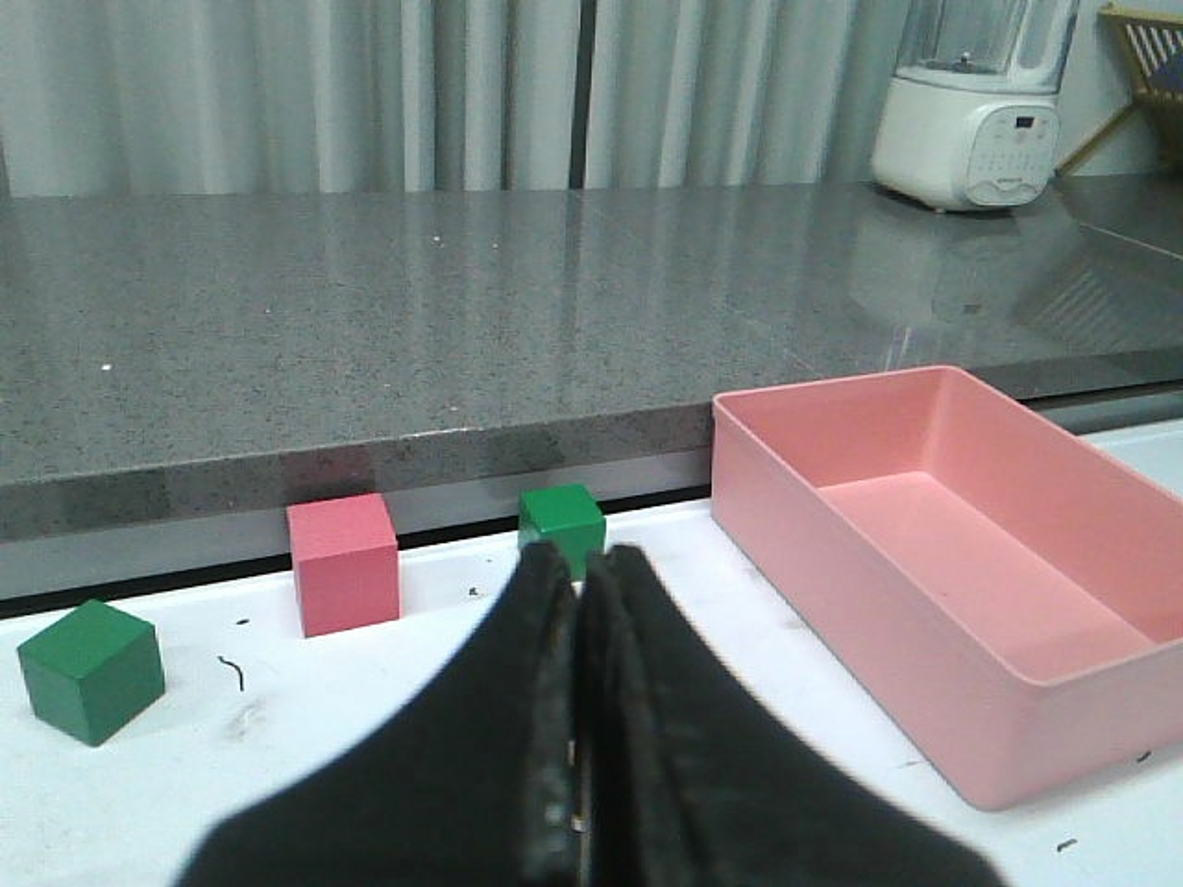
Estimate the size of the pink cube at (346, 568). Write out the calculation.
Physical size ≈ 8.2 cm
Edges: (336, 499), (356, 627)
Size in the image = √((356 − 336)² + (627 − 499)²) = 130 px
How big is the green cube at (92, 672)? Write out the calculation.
Physical size ≈ 7.4 cm
Edges: (33, 711), (154, 633)
Size in the image = √((154 − 33)² + (711 − 633)²) = 144 px
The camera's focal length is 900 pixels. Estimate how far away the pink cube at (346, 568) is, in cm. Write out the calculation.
Distance = focal length × physical size / size in the image = 900 × 8.2 / 130 = 56.8 cm
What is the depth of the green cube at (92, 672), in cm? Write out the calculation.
Distance = focal length × physical size / size in the image = 900 × 7.4 / 144 = 46.2 cm
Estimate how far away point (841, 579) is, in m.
0.552
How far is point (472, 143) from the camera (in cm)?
114.8
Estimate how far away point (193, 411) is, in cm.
61.4
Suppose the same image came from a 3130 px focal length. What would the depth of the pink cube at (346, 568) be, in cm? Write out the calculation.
Distance = focal length × physical size / size in the image = 3130 × 8.2 / 130 = 197.4 cm
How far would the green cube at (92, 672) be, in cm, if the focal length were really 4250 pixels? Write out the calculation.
Distance = focal length × physical size / size in the image = 4250 × 7.4 / 144 = 218.4 cm
